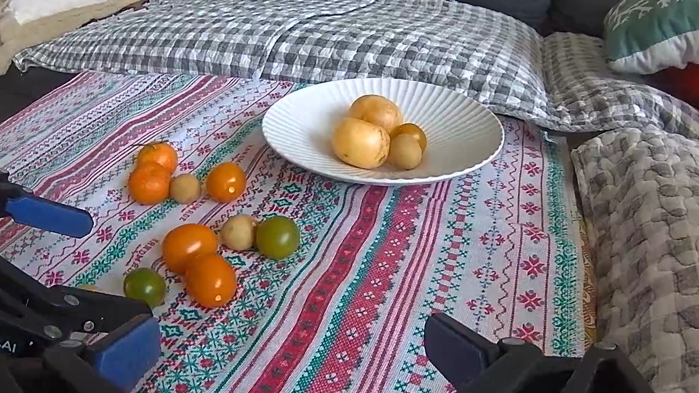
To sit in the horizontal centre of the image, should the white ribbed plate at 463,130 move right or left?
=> left
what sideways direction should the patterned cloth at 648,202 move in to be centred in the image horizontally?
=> left
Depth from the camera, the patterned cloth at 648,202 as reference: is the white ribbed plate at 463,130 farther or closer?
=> farther
